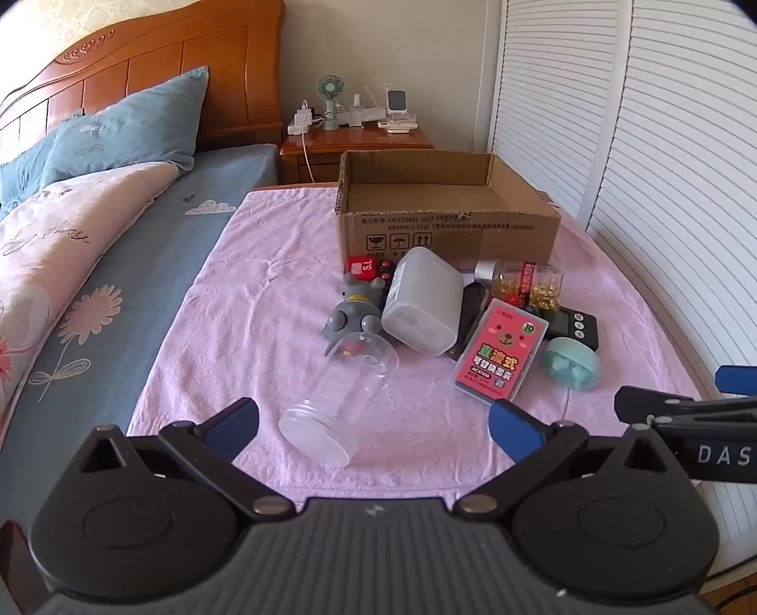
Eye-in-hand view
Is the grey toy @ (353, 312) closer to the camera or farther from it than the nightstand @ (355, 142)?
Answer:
Closer.
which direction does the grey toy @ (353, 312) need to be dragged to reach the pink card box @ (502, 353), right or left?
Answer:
Right.
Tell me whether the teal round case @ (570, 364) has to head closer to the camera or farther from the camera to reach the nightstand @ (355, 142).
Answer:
Farther.
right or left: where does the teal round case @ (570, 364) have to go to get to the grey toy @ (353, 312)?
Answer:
Left.
